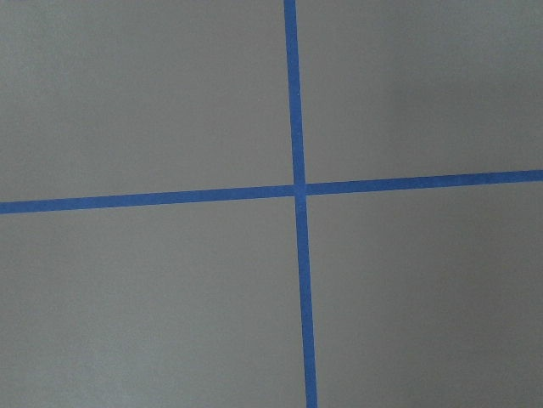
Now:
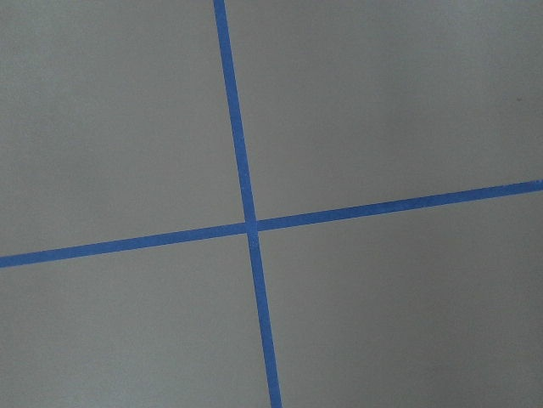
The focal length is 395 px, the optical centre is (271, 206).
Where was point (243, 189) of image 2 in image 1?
[294, 149]
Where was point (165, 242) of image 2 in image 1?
[208, 199]
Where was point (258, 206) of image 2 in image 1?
[309, 169]
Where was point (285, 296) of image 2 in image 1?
[329, 265]
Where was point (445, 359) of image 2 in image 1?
[489, 344]
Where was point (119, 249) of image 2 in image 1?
[158, 202]
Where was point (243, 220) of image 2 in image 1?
[291, 182]
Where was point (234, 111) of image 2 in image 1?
[292, 65]
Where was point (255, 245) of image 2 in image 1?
[302, 209]
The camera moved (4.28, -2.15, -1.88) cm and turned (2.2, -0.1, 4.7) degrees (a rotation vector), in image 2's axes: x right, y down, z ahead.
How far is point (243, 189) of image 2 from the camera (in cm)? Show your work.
Match in image 1: (294, 149)
Lens distortion: small
Without the rotation = (294, 149) rotated by (-2.2, 0.1, -4.7) degrees = (290, 163)
Shift in x = 290 - 243 = 47 px
Pixels from centre = 290 - 271 = 19 px
Depth = (focal length * move right - pixels from centre * move ahead) / shift = (395 * 4.28 - 19 * (-1.88)) / 47 = (1690.6 - (-35.72)) / 47 = 1726.32 / 47 = 36.7 cm
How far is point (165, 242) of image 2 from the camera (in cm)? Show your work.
Match in image 1: (208, 199)
Lens distortion: small
Without the rotation = (208, 199) rotated by (-2.2, 0.1, -4.7) degrees = (209, 219)
Shift in x = 209 - 165 = 44 px
Pixels from centre = 209 - 271 = -62 px
Depth = (focal length * move right - pixels from centre * move ahead) / shift = (395 * 4.28 - (-62) * (-1.88)) / 44 = (1690.6 - 116.56) / 44 = 1574.04 / 44 = 35.8 cm
